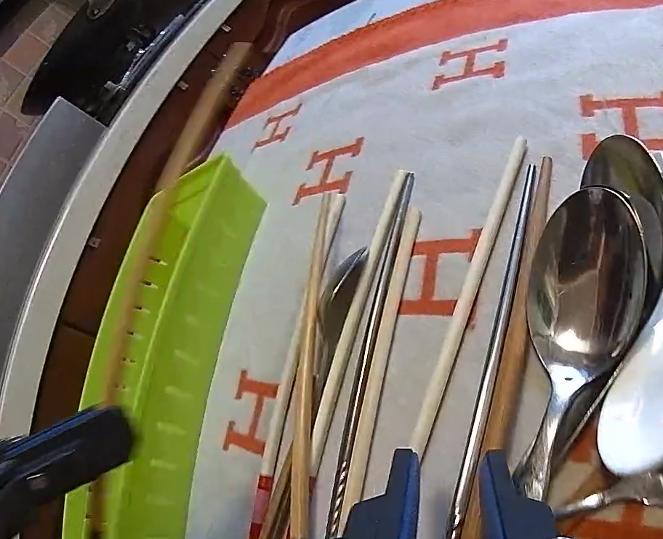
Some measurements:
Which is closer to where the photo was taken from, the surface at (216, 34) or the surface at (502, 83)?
surface at (502, 83)
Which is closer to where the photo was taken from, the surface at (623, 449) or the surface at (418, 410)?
surface at (623, 449)
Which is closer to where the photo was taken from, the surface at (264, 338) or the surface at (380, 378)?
surface at (380, 378)
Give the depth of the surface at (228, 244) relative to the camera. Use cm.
28.3
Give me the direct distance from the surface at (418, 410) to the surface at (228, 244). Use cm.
17.4
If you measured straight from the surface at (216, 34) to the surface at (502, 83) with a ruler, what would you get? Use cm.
53.2
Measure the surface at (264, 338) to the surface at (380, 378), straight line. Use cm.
8.7
